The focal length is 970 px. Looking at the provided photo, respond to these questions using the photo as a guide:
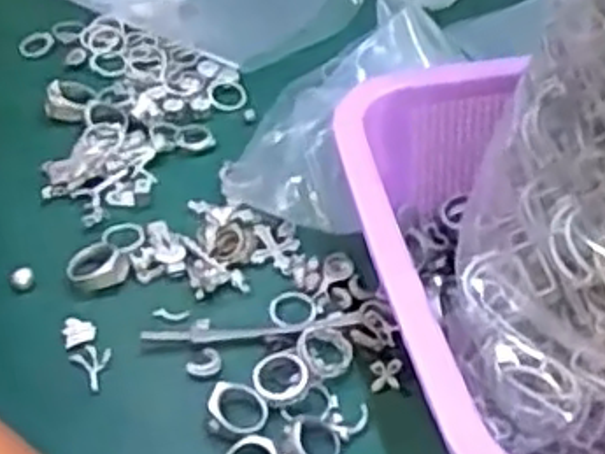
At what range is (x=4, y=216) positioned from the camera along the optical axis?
0.479 m

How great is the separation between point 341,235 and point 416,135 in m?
0.060

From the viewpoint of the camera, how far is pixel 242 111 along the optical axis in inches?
21.47

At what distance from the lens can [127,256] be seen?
1.483 ft

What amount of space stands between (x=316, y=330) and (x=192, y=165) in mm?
128

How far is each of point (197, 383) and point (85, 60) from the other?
0.243 meters

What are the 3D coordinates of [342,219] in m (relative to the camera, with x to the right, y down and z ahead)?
(0.019, -0.003, 0.465)

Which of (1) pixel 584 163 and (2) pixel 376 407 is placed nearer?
(1) pixel 584 163

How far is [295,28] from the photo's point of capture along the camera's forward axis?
567mm

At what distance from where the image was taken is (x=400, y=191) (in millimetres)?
459

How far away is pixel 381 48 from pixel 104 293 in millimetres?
173

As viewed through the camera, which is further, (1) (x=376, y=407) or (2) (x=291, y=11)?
(2) (x=291, y=11)

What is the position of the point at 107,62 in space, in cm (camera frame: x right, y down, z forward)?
(-11.4, -9.6, 57.2)

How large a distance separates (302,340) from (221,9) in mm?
259

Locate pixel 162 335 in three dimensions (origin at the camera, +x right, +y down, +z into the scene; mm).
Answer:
(-61, 47, 424)

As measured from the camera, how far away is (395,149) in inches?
17.54

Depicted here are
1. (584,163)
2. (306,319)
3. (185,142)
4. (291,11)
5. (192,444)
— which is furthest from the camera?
(291,11)

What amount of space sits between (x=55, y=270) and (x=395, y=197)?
0.531 feet

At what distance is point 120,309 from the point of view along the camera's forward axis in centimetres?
43.7

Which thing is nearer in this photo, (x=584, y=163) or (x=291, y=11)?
(x=584, y=163)

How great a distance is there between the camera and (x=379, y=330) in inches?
16.81

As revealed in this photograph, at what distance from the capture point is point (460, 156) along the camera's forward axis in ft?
1.490

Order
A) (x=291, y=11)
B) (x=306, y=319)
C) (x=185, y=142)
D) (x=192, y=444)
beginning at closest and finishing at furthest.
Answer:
(x=192, y=444), (x=306, y=319), (x=185, y=142), (x=291, y=11)
